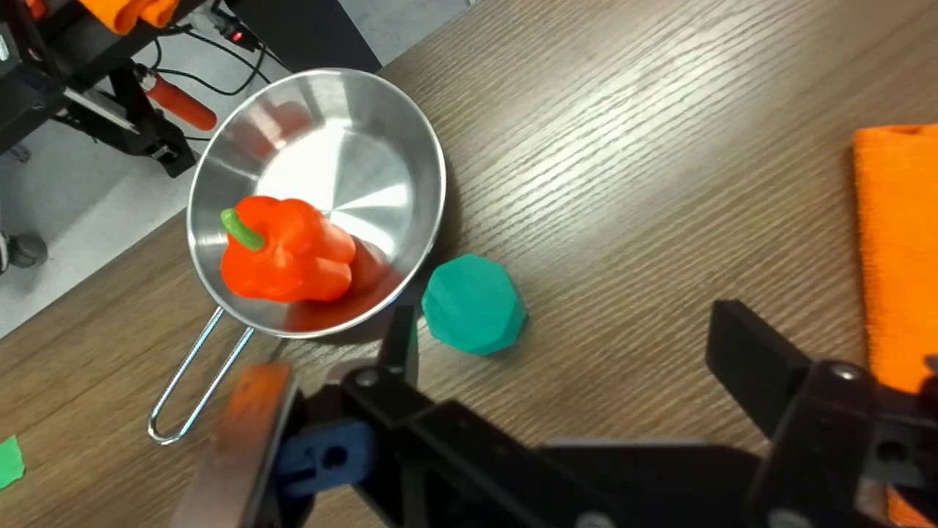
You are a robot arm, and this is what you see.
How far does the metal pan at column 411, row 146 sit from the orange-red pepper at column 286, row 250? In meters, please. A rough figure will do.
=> Approximately 0.09 m.
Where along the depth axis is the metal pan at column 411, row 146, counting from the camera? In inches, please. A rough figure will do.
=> Approximately 11 in.
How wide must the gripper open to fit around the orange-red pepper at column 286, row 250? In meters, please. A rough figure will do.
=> Approximately 0.06 m.
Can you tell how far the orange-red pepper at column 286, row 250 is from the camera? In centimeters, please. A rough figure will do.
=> Approximately 22 cm.
